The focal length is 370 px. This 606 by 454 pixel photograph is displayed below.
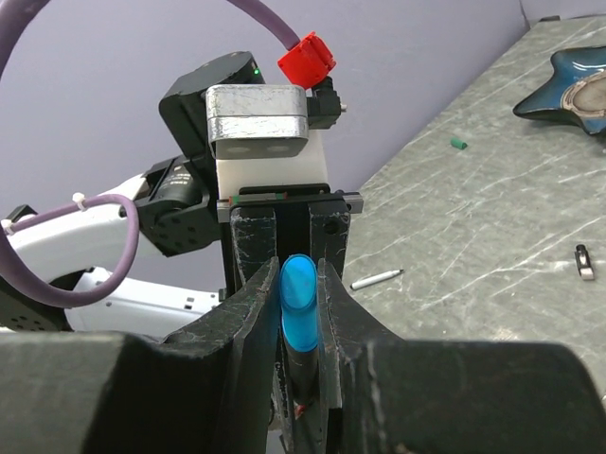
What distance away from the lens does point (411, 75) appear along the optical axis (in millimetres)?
730

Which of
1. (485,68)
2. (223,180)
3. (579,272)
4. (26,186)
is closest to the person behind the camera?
(223,180)

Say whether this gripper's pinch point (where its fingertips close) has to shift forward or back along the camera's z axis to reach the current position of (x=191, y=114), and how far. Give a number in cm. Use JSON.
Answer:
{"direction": "forward", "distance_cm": 8.5}

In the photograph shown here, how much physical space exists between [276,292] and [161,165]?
24.9 centimetres

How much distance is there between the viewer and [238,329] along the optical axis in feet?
0.264

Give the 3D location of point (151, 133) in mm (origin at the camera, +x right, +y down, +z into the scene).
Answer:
(-259, -149, 601)

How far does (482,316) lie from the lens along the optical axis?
434 mm

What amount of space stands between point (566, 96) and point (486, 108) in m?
0.135

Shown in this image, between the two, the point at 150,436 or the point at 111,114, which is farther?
the point at 111,114

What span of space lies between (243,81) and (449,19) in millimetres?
668

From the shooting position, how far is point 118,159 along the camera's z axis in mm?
598

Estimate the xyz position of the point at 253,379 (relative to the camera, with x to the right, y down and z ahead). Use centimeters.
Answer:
(-1.2, 3.1, 7.5)

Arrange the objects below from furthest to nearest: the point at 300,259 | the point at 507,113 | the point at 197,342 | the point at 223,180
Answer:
1. the point at 507,113
2. the point at 223,180
3. the point at 300,259
4. the point at 197,342

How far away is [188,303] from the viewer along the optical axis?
1.417 feet

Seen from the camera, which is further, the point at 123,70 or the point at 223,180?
the point at 123,70

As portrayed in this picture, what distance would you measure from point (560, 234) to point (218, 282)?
587 mm

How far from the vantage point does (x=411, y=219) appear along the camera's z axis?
1.982 ft

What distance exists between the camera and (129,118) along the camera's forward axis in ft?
1.910

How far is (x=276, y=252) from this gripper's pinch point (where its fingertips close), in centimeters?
5.5

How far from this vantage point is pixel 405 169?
694 mm

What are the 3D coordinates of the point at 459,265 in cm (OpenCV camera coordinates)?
(20.0, 5.3, 49.6)

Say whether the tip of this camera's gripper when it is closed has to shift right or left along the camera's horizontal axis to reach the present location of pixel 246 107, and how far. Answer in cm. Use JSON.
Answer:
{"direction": "left", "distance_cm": 2.0}

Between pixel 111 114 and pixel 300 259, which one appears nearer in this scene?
pixel 300 259

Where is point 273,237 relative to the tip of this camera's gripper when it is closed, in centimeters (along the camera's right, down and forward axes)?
(-1.3, -1.2, 3.5)

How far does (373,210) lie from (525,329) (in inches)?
13.12

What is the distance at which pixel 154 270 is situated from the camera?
69.2 cm

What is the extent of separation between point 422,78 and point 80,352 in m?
0.812
